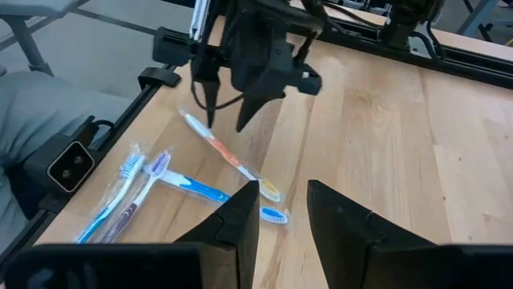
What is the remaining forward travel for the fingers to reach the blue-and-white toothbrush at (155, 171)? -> 0.164 meters.
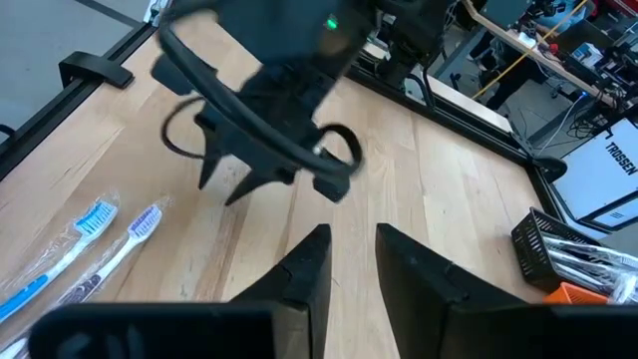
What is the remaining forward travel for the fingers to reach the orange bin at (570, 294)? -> 0.226 meters.
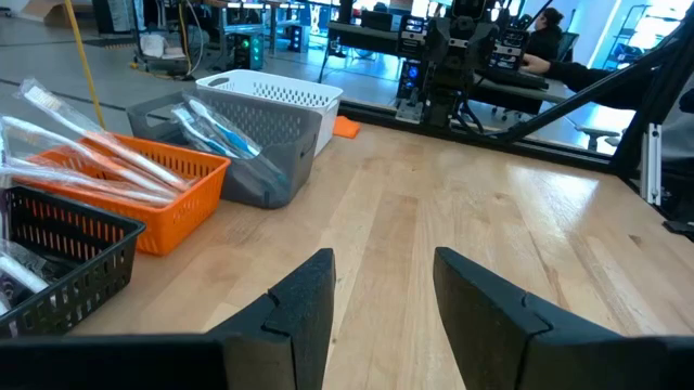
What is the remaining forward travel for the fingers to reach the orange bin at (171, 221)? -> 0.170 meters.
